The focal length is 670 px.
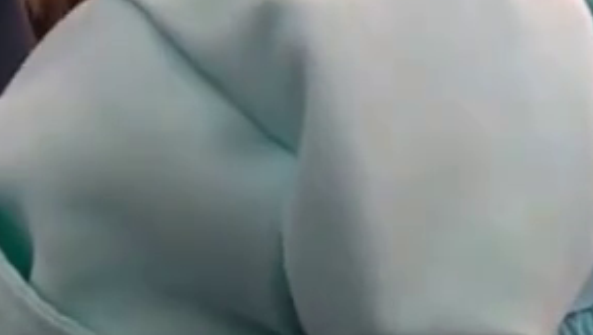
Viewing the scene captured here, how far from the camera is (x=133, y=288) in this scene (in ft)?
0.296

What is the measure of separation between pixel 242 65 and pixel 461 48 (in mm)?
27

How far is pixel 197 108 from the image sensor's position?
3.41 inches

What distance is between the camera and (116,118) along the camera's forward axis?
8.7cm

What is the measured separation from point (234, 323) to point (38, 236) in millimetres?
28

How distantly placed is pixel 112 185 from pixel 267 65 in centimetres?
2.5

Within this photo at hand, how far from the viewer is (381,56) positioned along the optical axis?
8.2 centimetres

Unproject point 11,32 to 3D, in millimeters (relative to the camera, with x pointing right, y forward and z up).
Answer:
(-213, 525, 100)

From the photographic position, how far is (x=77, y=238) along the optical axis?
0.089 metres

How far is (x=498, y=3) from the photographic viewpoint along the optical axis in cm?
8.7

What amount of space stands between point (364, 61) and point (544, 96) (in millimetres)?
25

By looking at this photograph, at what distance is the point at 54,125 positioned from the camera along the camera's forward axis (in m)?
0.090

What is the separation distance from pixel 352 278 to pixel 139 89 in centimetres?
3.6

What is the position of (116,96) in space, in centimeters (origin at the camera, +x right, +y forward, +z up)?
(-2.3, 8.8, 0.9)

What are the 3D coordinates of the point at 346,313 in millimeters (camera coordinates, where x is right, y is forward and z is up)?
(6, 78, -17)

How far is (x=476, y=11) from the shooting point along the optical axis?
0.086 metres

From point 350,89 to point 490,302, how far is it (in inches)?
1.19

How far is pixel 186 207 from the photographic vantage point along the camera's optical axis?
8.5 cm
